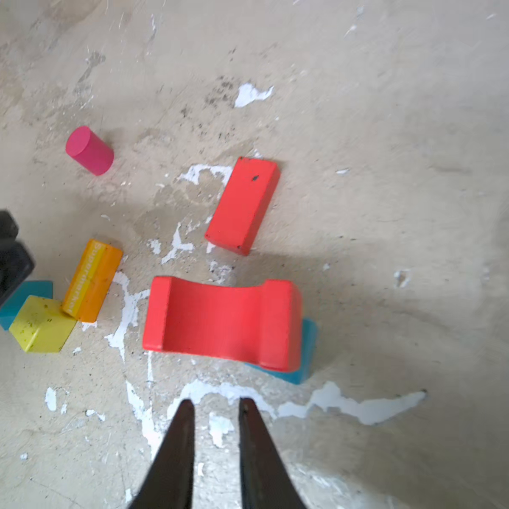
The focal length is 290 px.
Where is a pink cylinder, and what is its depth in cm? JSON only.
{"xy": [85, 147], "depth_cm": 24.8}
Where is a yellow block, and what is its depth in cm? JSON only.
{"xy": [100, 260], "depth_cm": 22.3}
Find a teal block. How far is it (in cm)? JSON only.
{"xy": [37, 285], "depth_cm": 25.3}
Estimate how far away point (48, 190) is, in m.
0.30
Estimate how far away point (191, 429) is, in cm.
8.4
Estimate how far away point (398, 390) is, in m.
0.14
